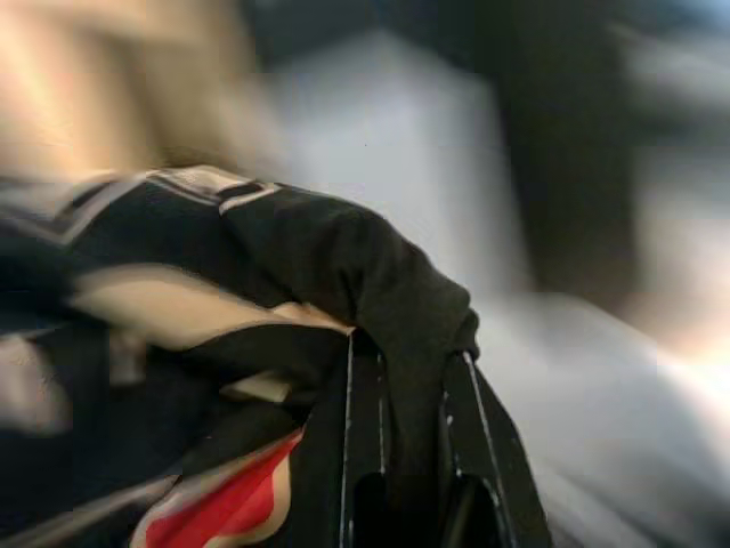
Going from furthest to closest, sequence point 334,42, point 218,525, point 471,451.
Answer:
1. point 334,42
2. point 218,525
3. point 471,451

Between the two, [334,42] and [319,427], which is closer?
[319,427]

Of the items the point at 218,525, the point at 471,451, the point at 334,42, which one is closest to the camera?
the point at 471,451

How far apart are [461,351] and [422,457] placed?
2.1 centimetres

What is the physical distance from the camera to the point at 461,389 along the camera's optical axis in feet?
0.257

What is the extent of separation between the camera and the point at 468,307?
0.309 ft

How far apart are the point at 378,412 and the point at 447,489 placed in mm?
15

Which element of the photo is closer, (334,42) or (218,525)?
(218,525)

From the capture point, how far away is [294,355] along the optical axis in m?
0.101

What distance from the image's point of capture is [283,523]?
92mm

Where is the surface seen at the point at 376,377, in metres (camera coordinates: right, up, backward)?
(0.002, -0.018, -0.081)

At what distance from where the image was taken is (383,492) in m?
0.067

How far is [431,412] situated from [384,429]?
0.033ft

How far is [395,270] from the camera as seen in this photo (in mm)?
99

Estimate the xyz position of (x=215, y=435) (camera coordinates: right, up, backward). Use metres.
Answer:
(-0.034, -0.036, -0.103)

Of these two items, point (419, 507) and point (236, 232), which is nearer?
point (419, 507)

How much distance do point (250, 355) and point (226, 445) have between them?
0.064 ft

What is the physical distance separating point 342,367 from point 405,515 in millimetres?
27

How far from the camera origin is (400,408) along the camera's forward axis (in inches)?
3.09

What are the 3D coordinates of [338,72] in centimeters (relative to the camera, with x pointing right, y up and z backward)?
(-5.4, 35.7, -83.0)

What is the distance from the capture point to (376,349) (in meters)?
0.087

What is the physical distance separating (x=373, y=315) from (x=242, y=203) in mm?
45

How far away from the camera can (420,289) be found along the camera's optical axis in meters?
0.095
